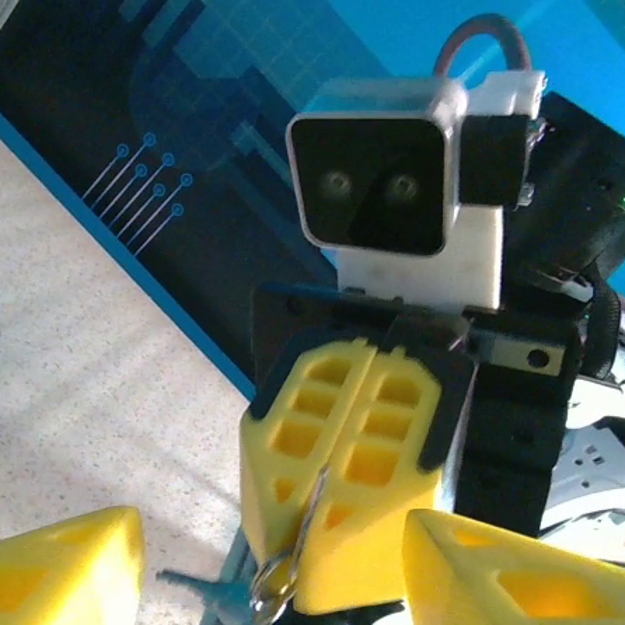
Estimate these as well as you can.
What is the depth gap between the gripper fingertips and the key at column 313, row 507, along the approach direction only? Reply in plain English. Projected onto the approach axis, the distance from the fingertips to the key at column 313, row 507 comes to 2.0 centimeters.
